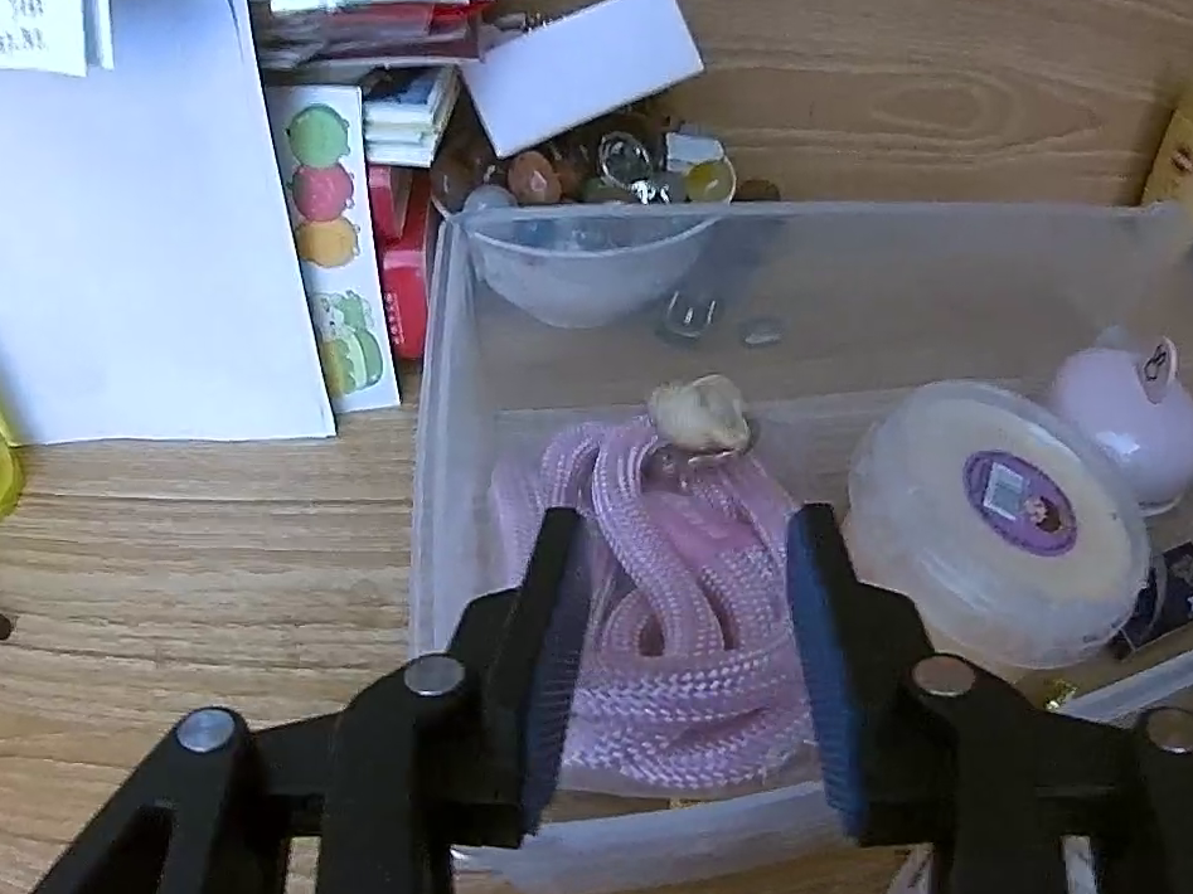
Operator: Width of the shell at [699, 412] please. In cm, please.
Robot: My estimate is 2.3 centimetres.
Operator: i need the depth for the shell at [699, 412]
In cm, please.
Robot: Estimated at 19.2 centimetres.
